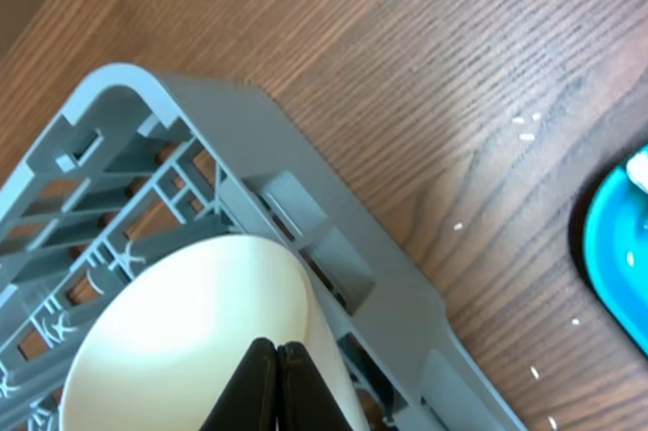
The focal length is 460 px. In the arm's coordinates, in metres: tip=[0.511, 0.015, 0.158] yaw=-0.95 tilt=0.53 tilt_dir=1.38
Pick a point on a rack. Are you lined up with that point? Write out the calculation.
Rack: at (382, 289)
Going straight down, the gripper lands at: (371, 258)
Gap right in the image ≈ 0.007 m
Gap up in the image ≈ -0.011 m
Image right, in the arm's axes = (cos(yaw), sin(yaw)) = (cos(-0.95), sin(-0.95)) = (0.582, -0.813)
Image up, in the arm's axes = (-sin(yaw), cos(yaw)) = (0.813, 0.582)
Move = gap right × image right + gap up × image up = 0.007 × (0.582, -0.813) + (-0.011) × (0.813, 0.582) = (-0.005, -0.012) m
Goal = tip + move = (0.511, 0.015) + (-0.005, -0.012) = (0.506, 0.003) m
Distance to move = √((-0.005)² + (-0.012)²) = 0.013 m
Lined up (within 0.02 m)? 0.013 < 0.02, so yes
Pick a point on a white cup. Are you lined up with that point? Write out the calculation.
White cup: at (185, 331)
Going straight down, the gripper lands at: (371, 258)
Gap right in the image ≈ -0.052 m
Gap up in the image ≈ -0.018 m
Image right, in the arm's axes = (cos(yaw), sin(yaw)) = (cos(-0.95), sin(-0.95)) = (0.582, -0.813)
Image up, in the arm's axes = (-sin(yaw), cos(yaw)) = (0.813, 0.582)
Move = gap right × image right + gap up × image up = -0.052 × (0.582, -0.813) + (-0.018) × (0.813, 0.582) = (-0.045, 0.032) m
Goal = tip + move = (0.511, 0.015) + (-0.045, 0.032) = (0.466, 0.047) m
Distance to move = √((-0.045)² + 0.032²) = 0.055 m
Lined up (within 0.02 m)? 0.055 ≥ 0.02, so no
